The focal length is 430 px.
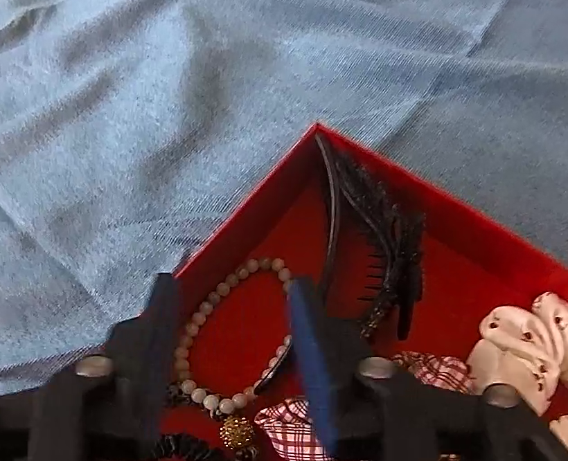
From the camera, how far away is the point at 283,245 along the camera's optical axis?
19.1 centimetres

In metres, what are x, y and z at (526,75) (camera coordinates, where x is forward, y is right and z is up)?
(0.219, 0.153, 0.089)

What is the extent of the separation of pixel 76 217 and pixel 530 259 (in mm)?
224

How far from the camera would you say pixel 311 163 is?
18.8cm

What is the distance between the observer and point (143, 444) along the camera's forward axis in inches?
2.69

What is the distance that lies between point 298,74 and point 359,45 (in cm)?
4.4

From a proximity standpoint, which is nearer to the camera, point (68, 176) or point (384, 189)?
point (384, 189)

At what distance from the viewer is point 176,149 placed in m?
0.227

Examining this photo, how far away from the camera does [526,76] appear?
0.219 m

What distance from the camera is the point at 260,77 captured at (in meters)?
0.245

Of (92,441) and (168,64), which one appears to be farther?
(168,64)

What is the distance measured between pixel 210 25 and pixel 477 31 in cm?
18.2

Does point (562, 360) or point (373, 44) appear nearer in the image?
point (562, 360)

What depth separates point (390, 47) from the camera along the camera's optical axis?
0.237 m

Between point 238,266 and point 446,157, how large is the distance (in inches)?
4.66

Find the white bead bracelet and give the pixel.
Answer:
(206, 309)

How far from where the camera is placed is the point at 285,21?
10.15 inches

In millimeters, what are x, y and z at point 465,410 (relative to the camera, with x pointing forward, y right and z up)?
(72, 35, -35)
